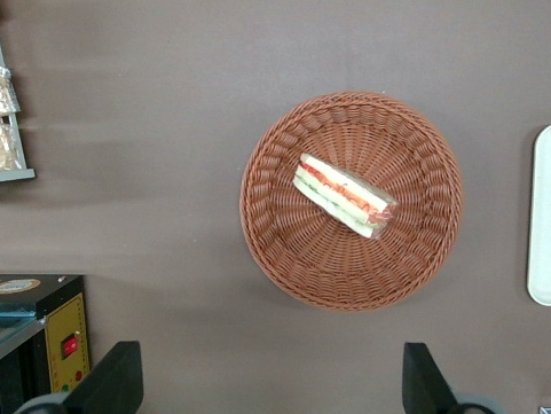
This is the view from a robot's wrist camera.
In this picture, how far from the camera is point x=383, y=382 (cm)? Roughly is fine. 67 centimetres
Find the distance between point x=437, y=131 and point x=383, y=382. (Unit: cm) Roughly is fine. 39 centimetres
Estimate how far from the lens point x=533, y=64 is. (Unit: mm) 582 millimetres
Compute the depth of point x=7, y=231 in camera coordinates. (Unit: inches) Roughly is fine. 27 inches
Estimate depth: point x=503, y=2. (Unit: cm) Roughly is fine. 57 centimetres
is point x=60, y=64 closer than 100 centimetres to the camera yep
